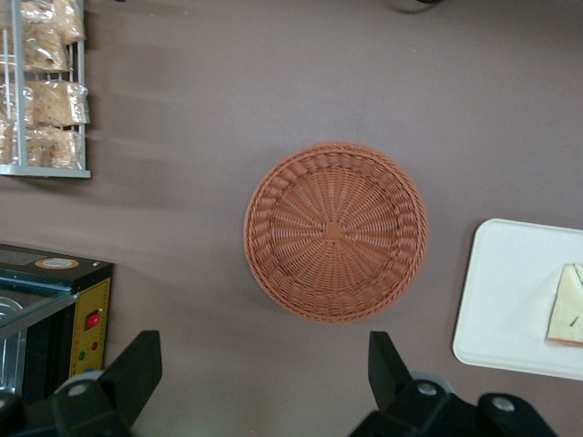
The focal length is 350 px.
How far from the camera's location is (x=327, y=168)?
590 millimetres

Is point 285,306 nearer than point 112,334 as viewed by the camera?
Yes

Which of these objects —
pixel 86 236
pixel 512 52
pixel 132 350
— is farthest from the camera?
pixel 86 236

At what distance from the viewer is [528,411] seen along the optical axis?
0.093 m

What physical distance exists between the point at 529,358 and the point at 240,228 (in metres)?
0.567

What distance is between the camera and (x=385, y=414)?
88mm

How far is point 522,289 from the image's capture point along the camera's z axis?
616 millimetres

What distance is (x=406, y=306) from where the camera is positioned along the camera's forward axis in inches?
24.75

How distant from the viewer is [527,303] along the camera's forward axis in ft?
2.029

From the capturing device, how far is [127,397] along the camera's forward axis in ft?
0.389

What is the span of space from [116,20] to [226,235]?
40.6cm

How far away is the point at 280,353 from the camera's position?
0.647 metres

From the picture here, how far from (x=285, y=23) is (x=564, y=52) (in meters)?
0.456

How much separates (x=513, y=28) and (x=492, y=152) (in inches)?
7.83

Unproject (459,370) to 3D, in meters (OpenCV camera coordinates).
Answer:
(0.301, 0.267, 0.639)

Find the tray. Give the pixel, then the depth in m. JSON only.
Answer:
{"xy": [510, 299], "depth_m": 0.619}

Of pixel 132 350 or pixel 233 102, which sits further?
pixel 233 102

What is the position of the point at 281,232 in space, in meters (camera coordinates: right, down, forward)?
(-0.022, 0.016, 0.607)
